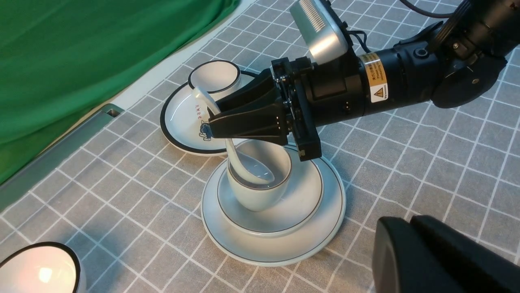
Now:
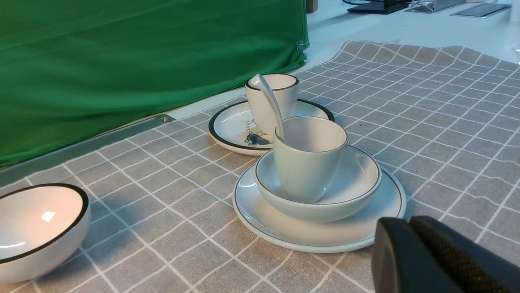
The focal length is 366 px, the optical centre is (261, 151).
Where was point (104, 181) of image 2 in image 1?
[77, 207]
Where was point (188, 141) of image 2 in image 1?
[144, 141]
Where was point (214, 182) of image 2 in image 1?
[180, 192]
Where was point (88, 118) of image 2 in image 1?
[35, 132]
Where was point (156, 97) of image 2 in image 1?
[96, 89]
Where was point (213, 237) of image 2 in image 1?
[192, 257]
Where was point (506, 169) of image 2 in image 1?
[429, 137]
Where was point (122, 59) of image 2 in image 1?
[50, 64]
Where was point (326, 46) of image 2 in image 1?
out of view
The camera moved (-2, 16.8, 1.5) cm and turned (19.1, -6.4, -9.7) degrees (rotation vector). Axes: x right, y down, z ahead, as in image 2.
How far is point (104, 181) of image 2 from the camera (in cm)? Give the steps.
Match in image 1: (77, 207)
Lens distortion: small
Without the rotation = (77, 207) rotated by (-19.1, 6.4, 9.7) degrees = (93, 305)
Parallax in y = 305 - 181 = 124 px
Pixels from centre = 305 - 151 = 154 px
Depth = (focal length · move down - pixels from centre · move ahead) / parallax = (366 · 16.8 - 154 · 1.5) / 124 = (6148.8 - 231) / 124 = 5917.8 / 124 = 47.7 cm
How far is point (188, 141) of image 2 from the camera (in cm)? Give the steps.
Match in image 1: (144, 141)
Lens distortion: small
Without the rotation = (144, 141) rotated by (-19.1, 6.4, 9.7) degrees = (177, 248)
Parallax in y = 248 - 141 = 107 px
Pixels from centre = 248 - 151 = 97 px
Depth = (focal length · move down - pixels from centre · move ahead) / parallax = (366 · 16.8 - 97 · 1.5) / 107 = (6148.8 - 145.5) / 107 = 6003.3 / 107 = 56.1 cm
